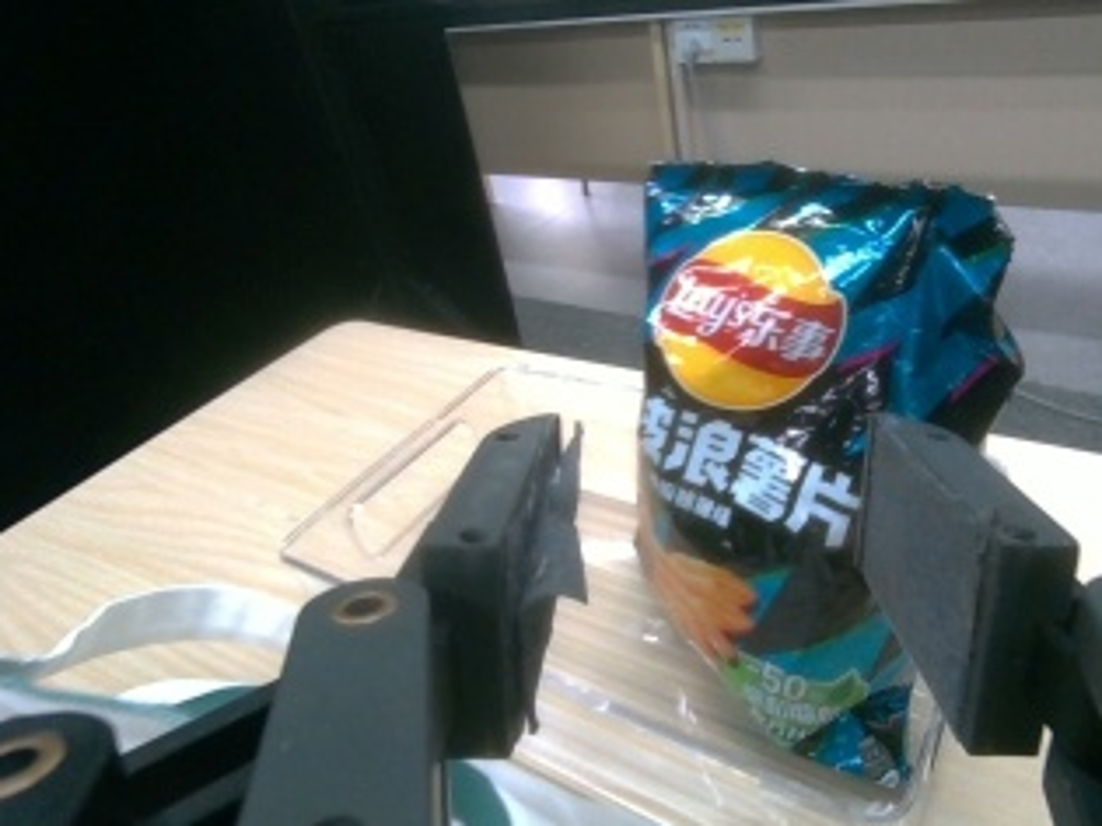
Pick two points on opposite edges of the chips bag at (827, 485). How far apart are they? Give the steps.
Actual size ≈ 20.2 cm
Edge pixels: (819, 762), (837, 175)
Size in the image = √((837 − 819)² + (762 − 175)²) = 587 px
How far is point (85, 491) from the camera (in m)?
0.506
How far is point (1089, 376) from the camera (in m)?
1.451
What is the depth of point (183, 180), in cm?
121.7
